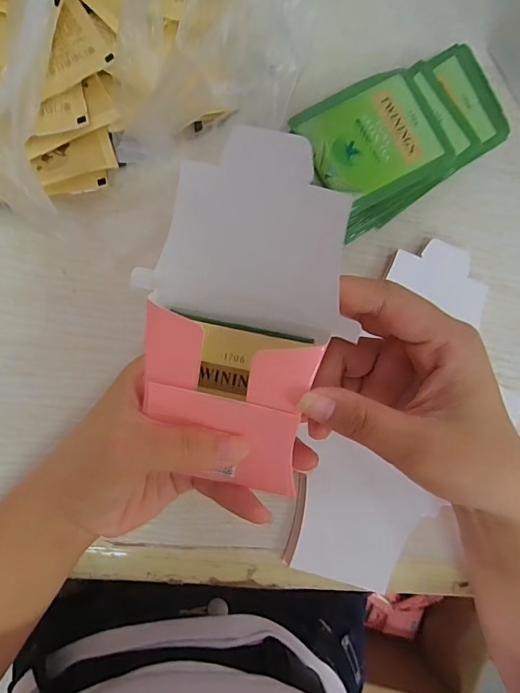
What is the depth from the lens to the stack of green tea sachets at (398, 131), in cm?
26.6
